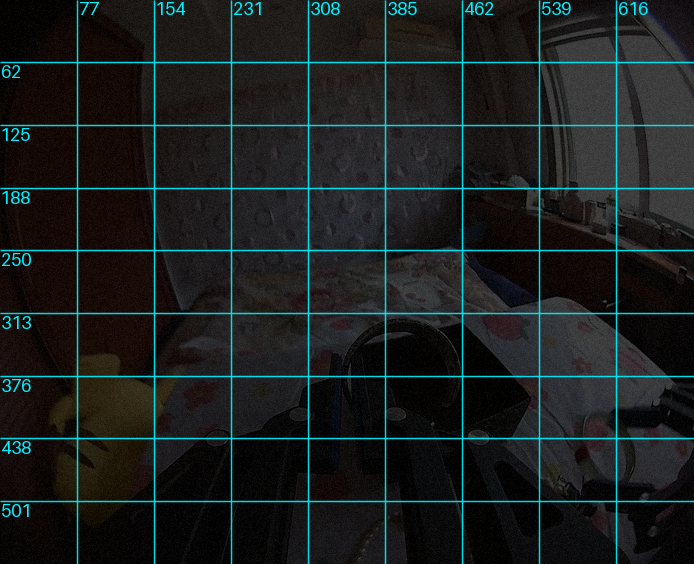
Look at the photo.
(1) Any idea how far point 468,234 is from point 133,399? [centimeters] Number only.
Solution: 196.7
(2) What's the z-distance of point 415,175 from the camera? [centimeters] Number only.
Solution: 190.0
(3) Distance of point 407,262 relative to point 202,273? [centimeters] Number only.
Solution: 159.3
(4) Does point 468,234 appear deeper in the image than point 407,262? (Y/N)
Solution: Y.
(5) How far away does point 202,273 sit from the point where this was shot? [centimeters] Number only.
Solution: 193.4
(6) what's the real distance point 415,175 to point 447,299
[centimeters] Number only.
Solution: 134.4
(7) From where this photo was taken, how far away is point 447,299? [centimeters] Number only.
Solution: 96.6
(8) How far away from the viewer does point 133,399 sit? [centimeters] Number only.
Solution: 39.7
